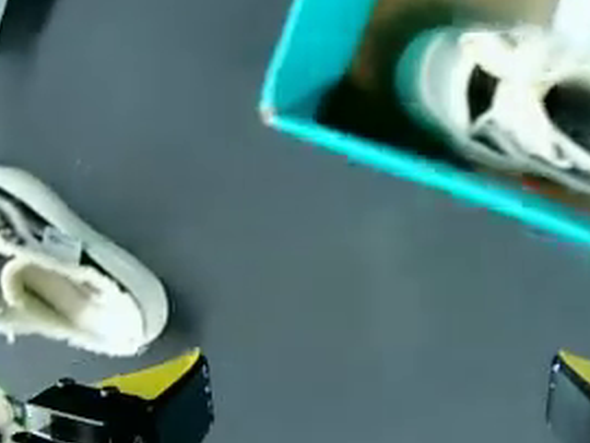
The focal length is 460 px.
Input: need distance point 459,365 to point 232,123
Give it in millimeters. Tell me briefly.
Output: Point 232,123 lies at a distance from point 459,365 of about 265 mm.
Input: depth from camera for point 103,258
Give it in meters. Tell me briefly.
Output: From where the picture was taken, point 103,258 is about 0.360 m away.
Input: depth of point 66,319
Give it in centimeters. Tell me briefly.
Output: From where the picture was taken, point 66,319 is about 35.1 cm away.
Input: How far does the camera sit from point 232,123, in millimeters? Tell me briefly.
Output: The z-distance from the camera to point 232,123 is 359 mm.
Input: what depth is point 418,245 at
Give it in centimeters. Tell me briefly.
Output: Point 418,245 is at a depth of 33.9 cm.
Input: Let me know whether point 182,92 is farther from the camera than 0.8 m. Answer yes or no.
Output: No.
